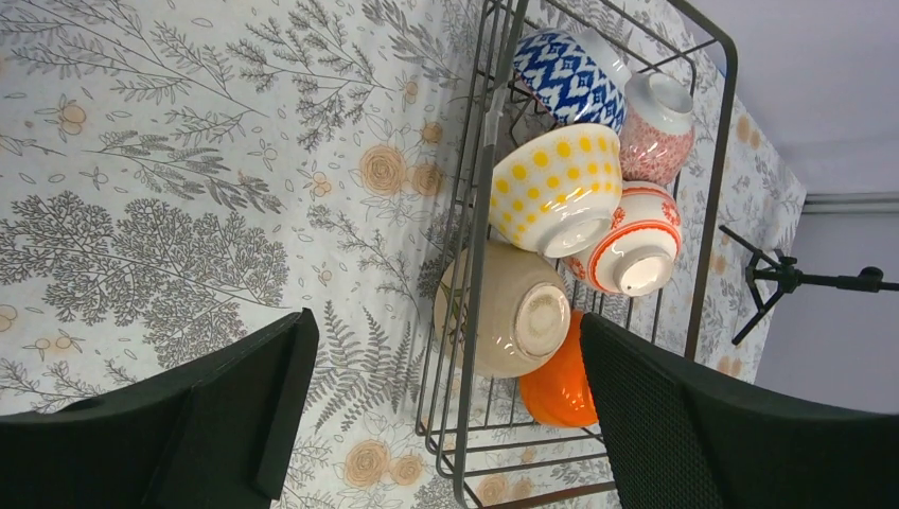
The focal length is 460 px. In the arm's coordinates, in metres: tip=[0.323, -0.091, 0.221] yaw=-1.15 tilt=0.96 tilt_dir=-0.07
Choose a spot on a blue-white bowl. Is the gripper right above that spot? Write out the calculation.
Blue-white bowl: at (569, 68)
Spot straight below the gripper: (282, 267)
Error right in the picture ~ 0.161 m
Error up in the picture ~ 0.137 m
Picture right, in the arm's axes = (cos(yaw), sin(yaw)) = (cos(-1.15), sin(-1.15)) = (0.408, -0.913)
Picture up, in the arm's axes = (-sin(yaw), cos(yaw)) = (0.913, 0.408)
Move = error right * picture right + error up * picture up = 0.161 * (0.408, -0.913) + 0.137 * (0.913, 0.408) = (0.191, -0.091) m
Target = tip + move = (0.323, -0.091) + (0.191, -0.091) = (0.514, -0.182) m
Distance to move = sqrt(0.191**2 + (-0.091)**2) = 0.212 m
Lined up (within 0.02 m)? 0.212 >= 0.02, so no
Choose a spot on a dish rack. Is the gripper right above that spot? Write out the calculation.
Dish rack: at (488, 456)
Spot straight below the gripper: (282, 267)
Error right in the picture ~ 0.190 m
Error up in the picture ~ -0.194 m
Picture right, in the arm's axes = (cos(yaw), sin(yaw)) = (cos(-1.15), sin(-1.15)) = (0.408, -0.913)
Picture up, in the arm's axes = (-sin(yaw), cos(yaw)) = (0.913, 0.408)
Move = error right * picture right + error up * picture up = 0.190 * (0.408, -0.913) + (-0.194) * (0.913, 0.408) = (-0.100, -0.253) m
Target = tip + move = (0.323, -0.091) + (-0.100, -0.253) = (0.223, -0.344) m
Distance to move = sqrt((-0.100)**2 + (-0.253)**2) = 0.272 m
Lined up (within 0.02 m)? 0.272 >= 0.02, so no
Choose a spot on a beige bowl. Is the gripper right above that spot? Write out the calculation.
Beige bowl: at (526, 310)
Spot straight below the gripper: (282, 267)
Error right in the picture ~ 0.152 m
Error up in the picture ~ -0.031 m
Picture right, in the arm's axes = (cos(yaw), sin(yaw)) = (cos(-1.15), sin(-1.15)) = (0.408, -0.913)
Picture up, in the arm's axes = (-sin(yaw), cos(yaw)) = (0.913, 0.408)
Move = error right * picture right + error up * picture up = 0.152 * (0.408, -0.913) + (-0.031) * (0.913, 0.408) = (0.034, -0.151) m
Target = tip + move = (0.323, -0.091) + (0.034, -0.151) = (0.357, -0.242) m
Distance to move = sqrt(0.034**2 + (-0.151)**2) = 0.155 m
Lined up (within 0.02 m)? 0.155 >= 0.02, so no
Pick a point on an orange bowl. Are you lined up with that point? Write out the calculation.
Orange bowl: at (553, 387)
Spot straight below the gripper: (282, 267)
Error right in the picture ~ 0.216 m
Error up in the picture ~ -0.111 m
Picture right, in the arm's axes = (cos(yaw), sin(yaw)) = (cos(-1.15), sin(-1.15)) = (0.408, -0.913)
Picture up, in the arm's axes = (-sin(yaw), cos(yaw)) = (0.913, 0.408)
Move = error right * picture right + error up * picture up = 0.216 * (0.408, -0.913) + (-0.111) * (0.913, 0.408) = (-0.013, -0.242) m
Target = tip + move = (0.323, -0.091) + (-0.013, -0.242) = (0.310, -0.333) m
Distance to move = sqrt((-0.013)**2 + (-0.242)**2) = 0.242 m
Lined up (within 0.02 m)? 0.242 >= 0.02, so no
